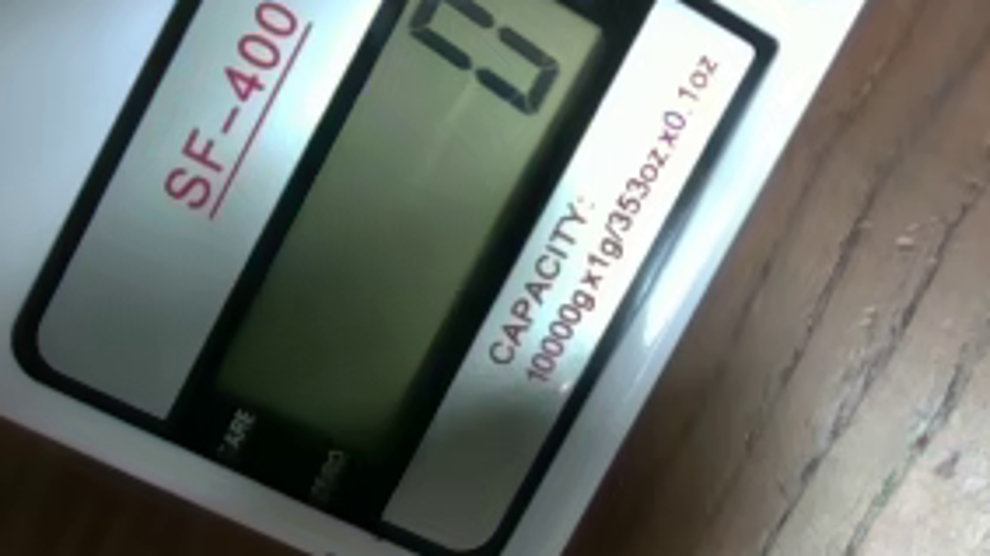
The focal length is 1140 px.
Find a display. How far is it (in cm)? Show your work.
Pixel: (491, 50)
Opposite edges: (324, 162), (488, 248)
Span in the image = √((488 − 324)² + (248 − 162)²) = 185 px
True span ≈ 1.9 cm
Distance from the camera = focal length × true span / span in the image = 1140 × 1.9 / 185 = 11.7 cm
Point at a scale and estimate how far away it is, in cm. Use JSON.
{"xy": [250, 145], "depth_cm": 11.6}
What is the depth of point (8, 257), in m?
0.113
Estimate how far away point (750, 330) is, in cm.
14.4
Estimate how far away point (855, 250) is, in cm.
14.4
